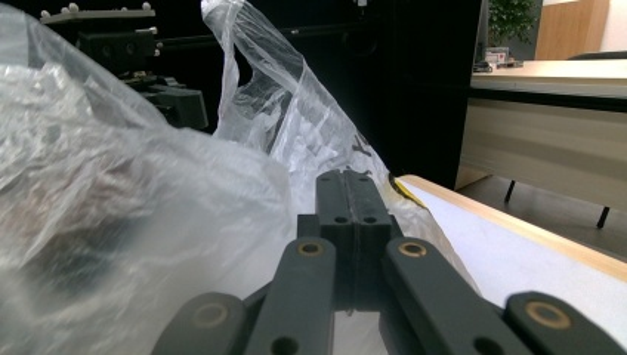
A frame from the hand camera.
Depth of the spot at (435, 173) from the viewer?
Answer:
Its depth is about 1.517 m.
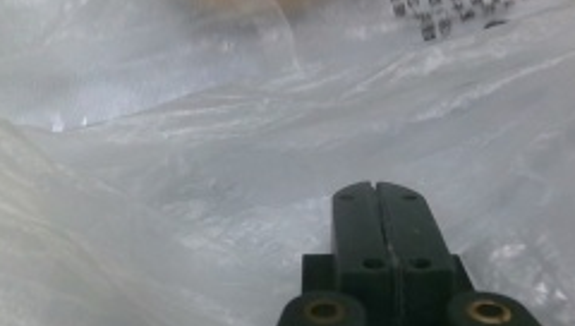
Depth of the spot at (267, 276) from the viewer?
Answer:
Its depth is about 0.128 m.
